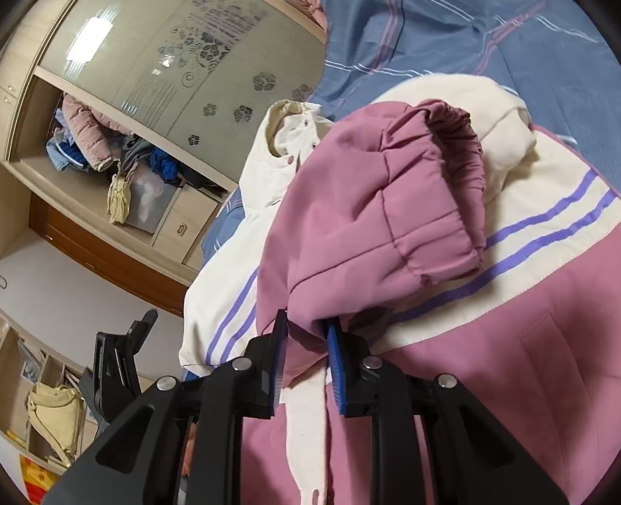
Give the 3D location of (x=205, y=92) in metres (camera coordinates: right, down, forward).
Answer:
(-0.415, -0.642, 0.769)

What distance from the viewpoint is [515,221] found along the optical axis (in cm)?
10.4

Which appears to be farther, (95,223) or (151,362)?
(151,362)

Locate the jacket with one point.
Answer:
(550, 281)

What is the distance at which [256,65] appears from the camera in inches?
29.78

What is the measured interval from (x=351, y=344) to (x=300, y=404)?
0.366ft

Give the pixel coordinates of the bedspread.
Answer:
(470, 45)

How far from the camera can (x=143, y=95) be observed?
0.685m

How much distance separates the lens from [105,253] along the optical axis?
4.817 ft

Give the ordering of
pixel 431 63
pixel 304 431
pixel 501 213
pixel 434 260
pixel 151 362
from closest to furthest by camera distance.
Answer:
pixel 434 260
pixel 501 213
pixel 304 431
pixel 431 63
pixel 151 362

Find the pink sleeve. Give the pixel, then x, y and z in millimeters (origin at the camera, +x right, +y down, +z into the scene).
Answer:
[370,217], at (23, -13, 91)

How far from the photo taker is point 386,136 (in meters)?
0.090

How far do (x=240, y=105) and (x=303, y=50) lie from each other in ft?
1.156

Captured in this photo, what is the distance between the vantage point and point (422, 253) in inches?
3.28

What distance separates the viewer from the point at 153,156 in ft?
2.911

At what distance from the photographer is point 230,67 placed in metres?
0.739

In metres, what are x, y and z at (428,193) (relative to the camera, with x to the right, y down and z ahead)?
(0.042, -0.021, 0.079)

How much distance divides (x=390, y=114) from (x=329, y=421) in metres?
0.176

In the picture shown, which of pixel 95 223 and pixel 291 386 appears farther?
pixel 95 223

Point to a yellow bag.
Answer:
(53, 414)

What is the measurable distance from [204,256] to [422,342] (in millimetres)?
802
